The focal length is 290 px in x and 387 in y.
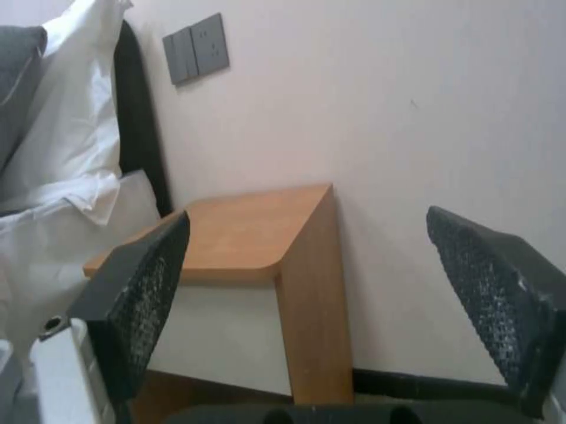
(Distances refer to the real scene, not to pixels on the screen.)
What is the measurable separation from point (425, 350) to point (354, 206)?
0.327 metres

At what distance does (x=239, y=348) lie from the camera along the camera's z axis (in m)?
0.433

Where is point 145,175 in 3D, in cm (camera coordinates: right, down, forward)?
(-36.6, -7.3, 77.0)

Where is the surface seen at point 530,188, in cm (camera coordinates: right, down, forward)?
(48.1, -3.4, 54.3)

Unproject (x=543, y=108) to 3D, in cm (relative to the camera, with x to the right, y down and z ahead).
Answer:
(47.1, -13.9, 50.6)

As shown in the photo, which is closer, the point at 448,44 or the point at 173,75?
the point at 448,44

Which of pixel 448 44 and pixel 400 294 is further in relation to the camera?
pixel 400 294

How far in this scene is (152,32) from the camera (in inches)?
27.95

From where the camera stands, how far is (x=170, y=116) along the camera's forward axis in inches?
29.92

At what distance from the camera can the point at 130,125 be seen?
0.751 meters

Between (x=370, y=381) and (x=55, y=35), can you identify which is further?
(x=370, y=381)

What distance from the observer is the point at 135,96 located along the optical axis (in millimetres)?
742

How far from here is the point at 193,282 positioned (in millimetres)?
437

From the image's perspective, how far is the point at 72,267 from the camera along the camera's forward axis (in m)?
0.558

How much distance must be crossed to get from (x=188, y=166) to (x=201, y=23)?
274 millimetres

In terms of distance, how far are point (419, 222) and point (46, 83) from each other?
84.8cm

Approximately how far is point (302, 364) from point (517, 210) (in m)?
0.489

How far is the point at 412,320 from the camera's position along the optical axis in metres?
0.693

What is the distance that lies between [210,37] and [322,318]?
1.735 ft

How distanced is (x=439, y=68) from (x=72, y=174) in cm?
77.0

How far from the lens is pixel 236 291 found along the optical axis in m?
0.411
